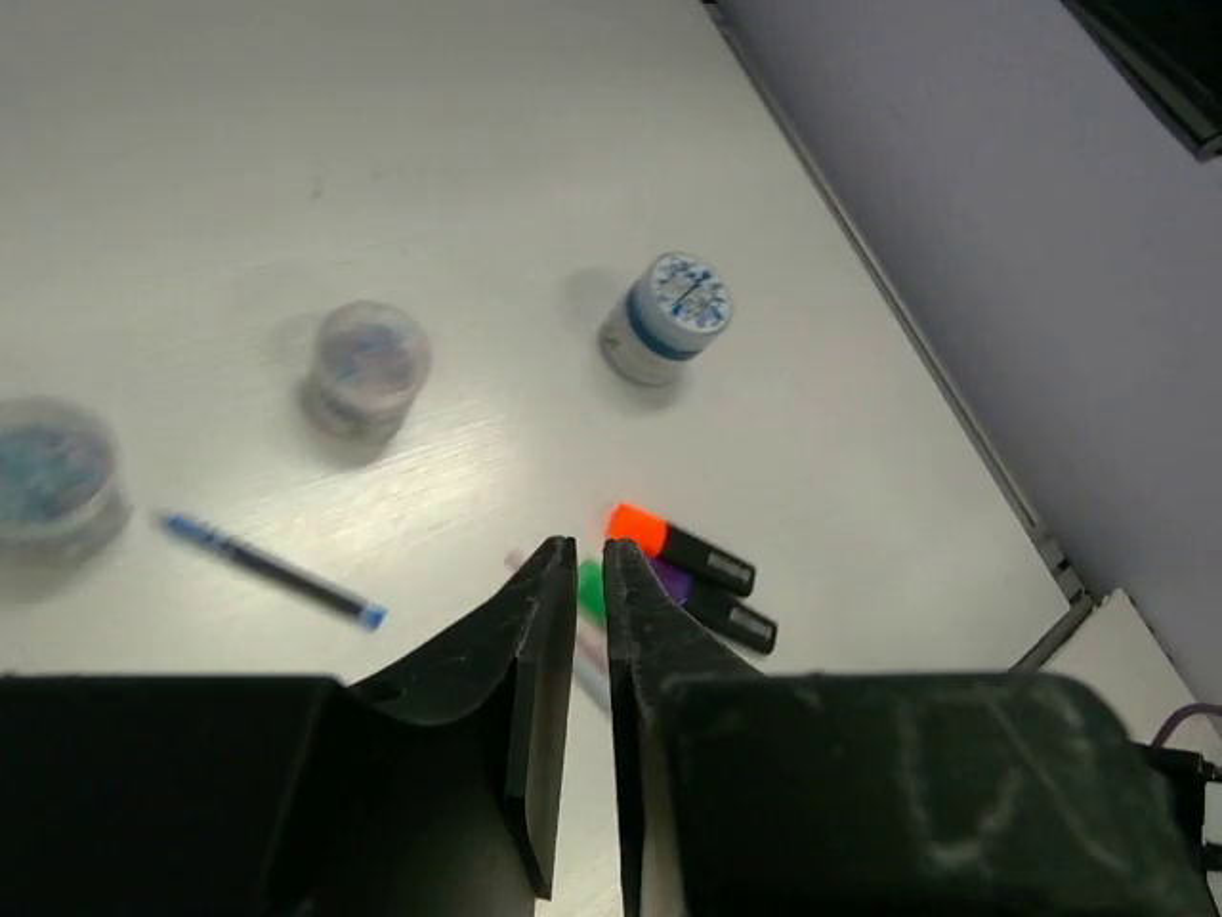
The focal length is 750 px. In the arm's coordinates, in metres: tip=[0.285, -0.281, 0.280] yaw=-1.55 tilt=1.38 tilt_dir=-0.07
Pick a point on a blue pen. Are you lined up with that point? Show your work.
Blue pen: at (184, 526)
Going straight down, the gripper lands at: (369, 725)
Error right in the picture ≈ -0.101 m
Error up in the picture ≈ 0.085 m
Picture right, in the arm's axes = (cos(yaw), sin(yaw)) = (cos(-1.55), sin(-1.55)) = (0.021, -1.000)
Picture up, in the arm's axes = (-sin(yaw), cos(yaw)) = (1.000, 0.021)
Move = error right * picture right + error up * picture up = -0.101 * (0.021, -1.000) + 0.085 * (1.000, 0.021) = (0.083, 0.103) m
New position = tip + move = (0.285, -0.281) + (0.083, 0.103) = (0.368, -0.178) m
Length of the move = sqrt(0.083^2 + 0.103^2) = 0.132 m
Lined up (within 0.02 m)? 0.132 >= 0.02, so no
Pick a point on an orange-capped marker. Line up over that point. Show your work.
Orange-capped marker: at (659, 539)
Going straight down, the gripper lands at: (369, 725)
Error right in the picture ≈ 0.155 m
Error up in the picture ≈ 0.117 m
Picture right, in the arm's axes = (cos(yaw), sin(yaw)) = (cos(-1.55), sin(-1.55)) = (0.021, -1.000)
Picture up, in the arm's axes = (-sin(yaw), cos(yaw)) = (1.000, 0.021)
Move = error right * picture right + error up * picture up = 0.155 * (0.021, -1.000) + 0.117 * (1.000, 0.021) = (0.120, -0.153) m
New position = tip + move = (0.285, -0.281) + (0.120, -0.153) = (0.405, -0.434) m
Length of the move = sqrt(0.120^2 + (-0.153)^2) = 0.194 m
Lined up before the move (within 0.02 m)? 0.194 >= 0.02, so no
